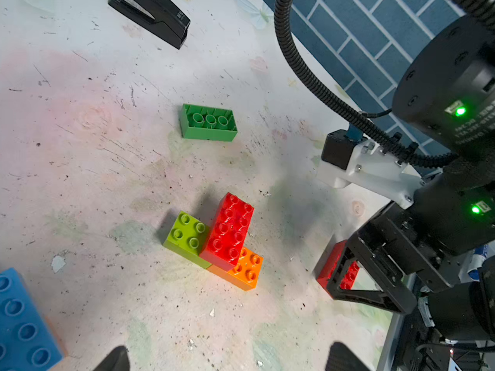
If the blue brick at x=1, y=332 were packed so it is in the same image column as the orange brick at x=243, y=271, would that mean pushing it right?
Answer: yes
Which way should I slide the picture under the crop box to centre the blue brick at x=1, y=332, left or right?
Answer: right
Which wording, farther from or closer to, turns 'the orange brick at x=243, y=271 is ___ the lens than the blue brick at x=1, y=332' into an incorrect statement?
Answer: closer to
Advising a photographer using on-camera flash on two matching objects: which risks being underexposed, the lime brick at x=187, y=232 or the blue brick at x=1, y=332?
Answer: the lime brick
